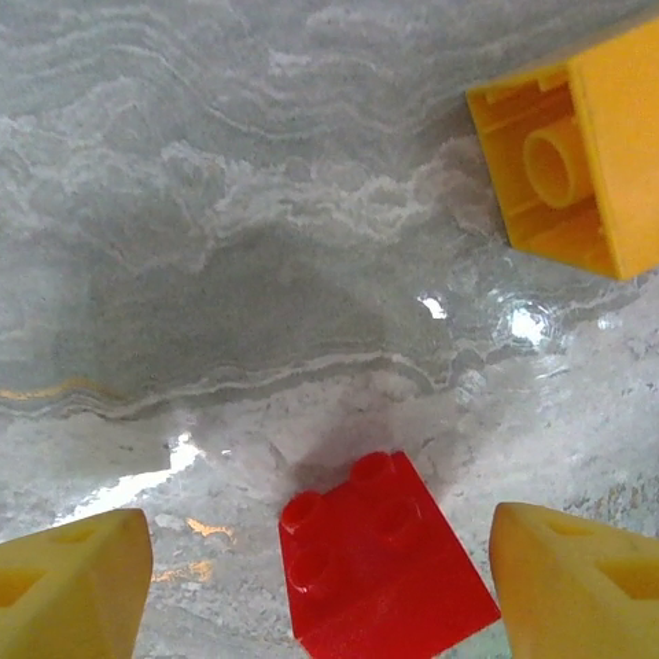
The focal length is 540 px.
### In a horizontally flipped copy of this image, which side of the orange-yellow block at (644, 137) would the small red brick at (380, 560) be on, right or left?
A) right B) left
A

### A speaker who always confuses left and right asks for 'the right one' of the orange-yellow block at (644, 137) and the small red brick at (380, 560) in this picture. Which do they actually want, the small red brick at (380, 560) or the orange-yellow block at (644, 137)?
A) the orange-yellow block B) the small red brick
B

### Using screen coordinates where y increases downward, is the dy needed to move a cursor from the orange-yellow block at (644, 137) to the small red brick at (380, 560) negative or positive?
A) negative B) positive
B

